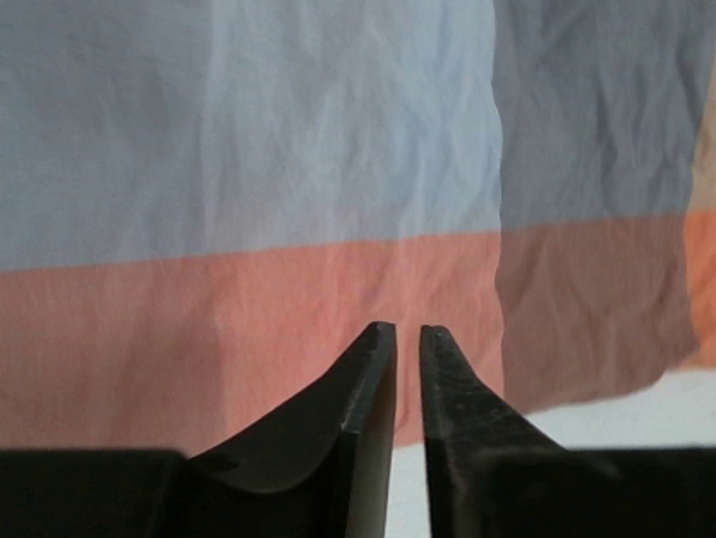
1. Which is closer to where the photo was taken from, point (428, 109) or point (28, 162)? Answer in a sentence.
Checking point (428, 109) against point (28, 162), the one with less depth is point (28, 162).
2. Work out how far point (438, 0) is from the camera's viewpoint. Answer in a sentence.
Along the camera's viewing axis, point (438, 0) is 21.7 cm out.
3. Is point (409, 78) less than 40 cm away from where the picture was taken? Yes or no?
yes
